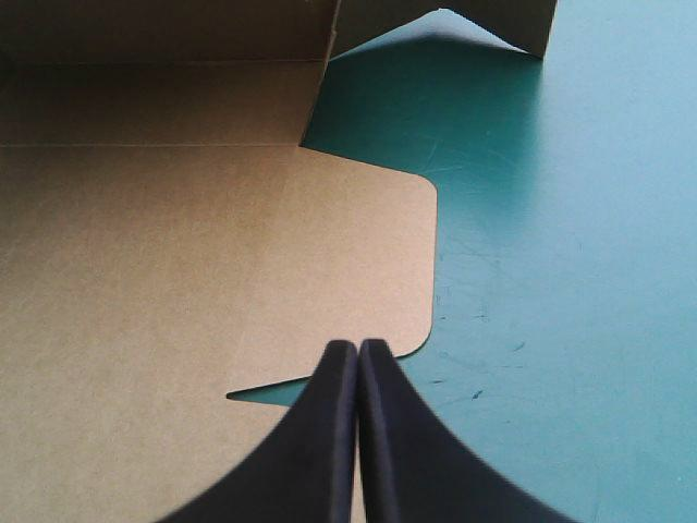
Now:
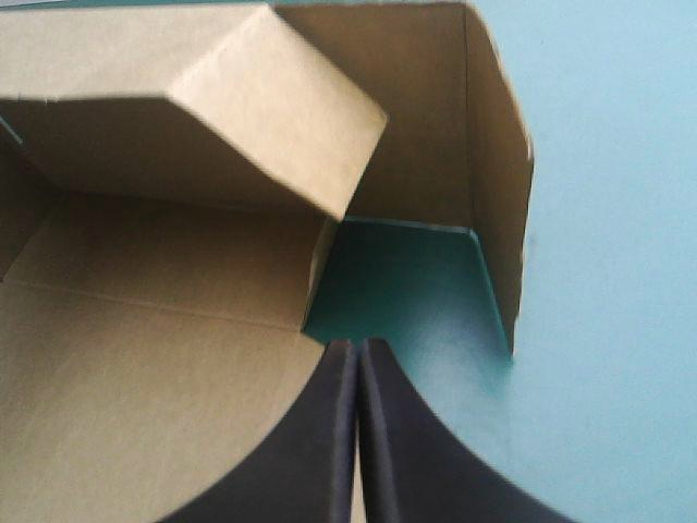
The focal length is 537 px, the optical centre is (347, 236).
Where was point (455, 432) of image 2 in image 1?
[448, 261]
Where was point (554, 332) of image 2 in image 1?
[553, 177]
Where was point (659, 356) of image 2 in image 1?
[661, 195]
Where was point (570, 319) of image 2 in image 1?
[568, 165]
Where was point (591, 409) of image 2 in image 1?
[591, 240]
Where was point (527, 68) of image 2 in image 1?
out of view
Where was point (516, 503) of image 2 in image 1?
on the gripper
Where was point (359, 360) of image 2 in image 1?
on the gripper
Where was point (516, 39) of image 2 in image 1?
out of view
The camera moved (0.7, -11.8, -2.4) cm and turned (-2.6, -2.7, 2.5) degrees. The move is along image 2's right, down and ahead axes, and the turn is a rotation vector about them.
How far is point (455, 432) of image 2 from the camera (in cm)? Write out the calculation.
In image 1: (448, 261)
Lens distortion: small
Without the rotation = (448, 261) rotated by (2.6, 2.7, -2.5) degrees = (475, 232)
Parallax in y = 232 − 432 = -200 px
Pixels from centre = 232 − 236 = -4 px
Depth = (focal length × move down − pixels from centre × move ahead) ÷ parallax = (537 × (-11.8) − (-4) × (-2.4)) ÷ (-200) = (-6336.6 − 9.6) ÷ (-200) = -6346.2 ÷ (-200) = 31.7 cm
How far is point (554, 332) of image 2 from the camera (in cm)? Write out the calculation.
In image 1: (553, 177)
Lens distortion: small
Without the rotation = (553, 177) rotated by (2.6, 2.7, -2.5) degrees = (581, 141)
Parallax in y = 141 − 332 = -191 px
Pixels from centre = 141 − 236 = -95 px
Depth = (focal length × move down − pixels from centre × move ahead) ÷ parallax = (537 × (-11.8) − (-95) × (-2.4)) ÷ (-191) = (-6336.6 − 228) ÷ (-191) = -6564.6 ÷ (-191) = 34.4 cm
